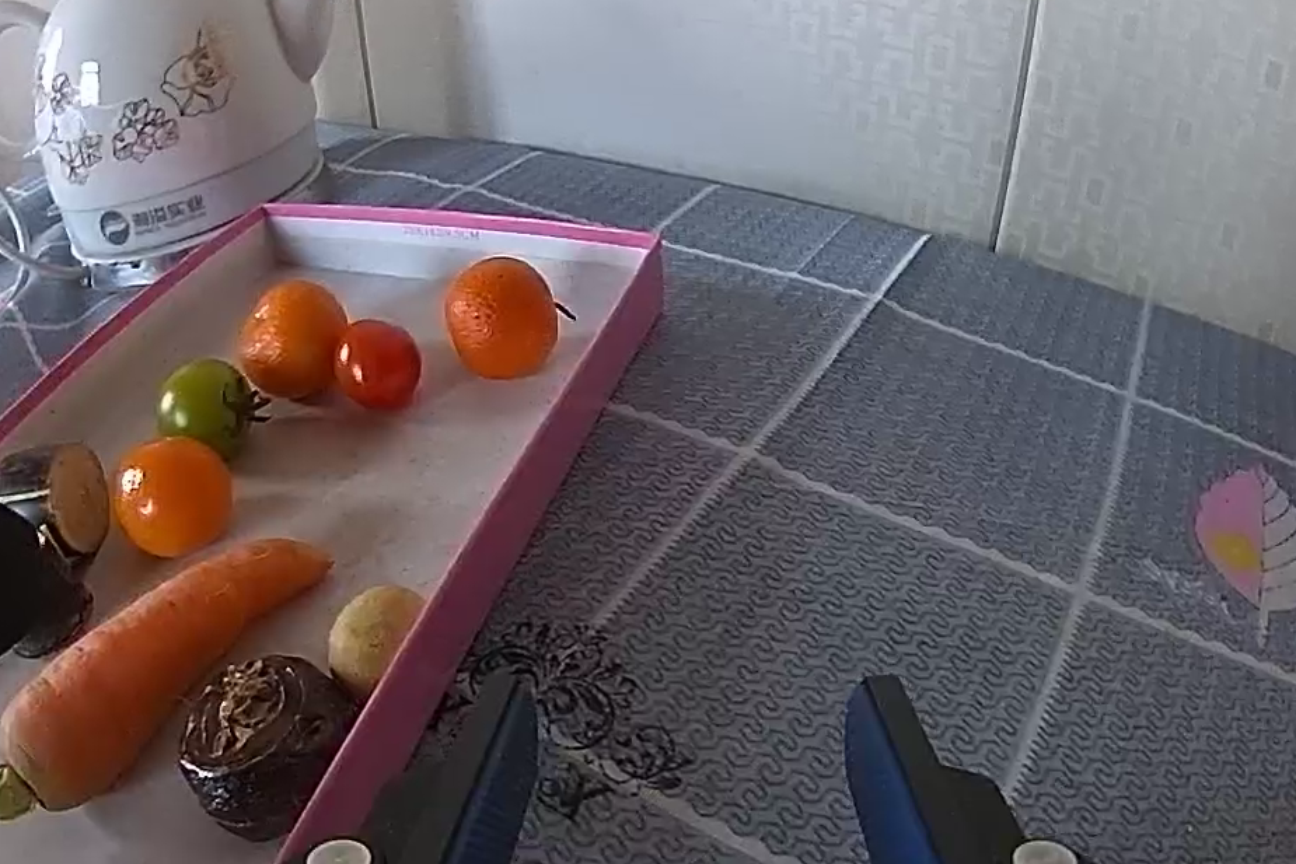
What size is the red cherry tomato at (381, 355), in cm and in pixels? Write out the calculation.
Physical span ≈ 2.7 cm
Edges: (366, 406), (391, 324)
Span in the image = √((391 - 366)² + (406 - 324)²) = 86 px
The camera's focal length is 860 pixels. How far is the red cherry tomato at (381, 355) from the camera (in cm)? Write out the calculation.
Distance from the camera = focal length × physical span / span in the image = 860 × 2.7 / 86 = 27.0 cm
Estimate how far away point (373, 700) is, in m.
0.15
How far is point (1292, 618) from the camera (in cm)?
20.5
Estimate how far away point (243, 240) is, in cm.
32.6
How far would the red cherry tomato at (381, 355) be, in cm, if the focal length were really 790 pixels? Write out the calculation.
Distance from the camera = focal length × physical span / span in the image = 790 × 2.7 / 86 = 24.8 cm
